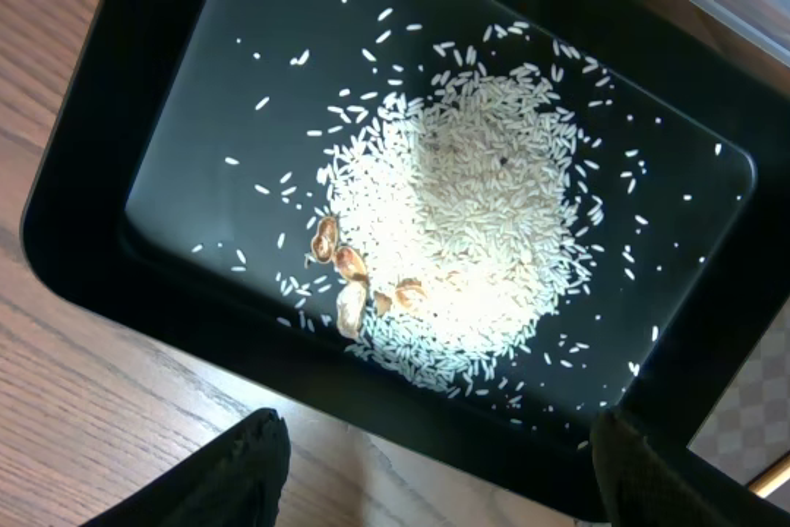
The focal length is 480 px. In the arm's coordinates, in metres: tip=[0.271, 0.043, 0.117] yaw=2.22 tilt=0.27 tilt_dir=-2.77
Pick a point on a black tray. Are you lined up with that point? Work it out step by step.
Black tray: at (727, 246)
Going straight down, the gripper lands at: (413, 286)
Gap right in the picture ~ 0.145 m
Gap up in the picture ~ 0.019 m
Picture right, in the arm's axes = (cos(yaw), sin(yaw)) = (cos(2.22), sin(2.22)) = (-0.605, 0.797)
Picture up, in the arm's axes = (-sin(yaw), cos(yaw)) = (-0.797, -0.605)
Move = gap right * picture right + gap up * picture up = 0.145 * (-0.605, 0.797) + 0.019 * (-0.797, -0.605) = (-0.103, 0.104) m
New position = tip + move = (0.271, 0.043) + (-0.103, 0.104) = (0.168, 0.147) m
Length of the move = sqrt((-0.103)**2 + 0.104**2) = 0.146 m
Lined up (within 0.02 m)? 0.146 >= 0.02, so no
